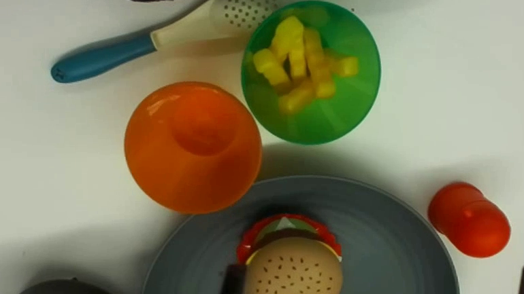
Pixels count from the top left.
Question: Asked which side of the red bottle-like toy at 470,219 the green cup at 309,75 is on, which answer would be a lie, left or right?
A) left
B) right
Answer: B

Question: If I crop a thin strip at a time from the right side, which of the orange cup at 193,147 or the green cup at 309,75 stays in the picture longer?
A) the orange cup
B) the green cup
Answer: A

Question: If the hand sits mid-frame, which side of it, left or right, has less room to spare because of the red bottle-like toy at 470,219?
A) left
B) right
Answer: B

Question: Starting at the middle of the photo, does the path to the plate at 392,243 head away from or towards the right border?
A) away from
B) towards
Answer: B

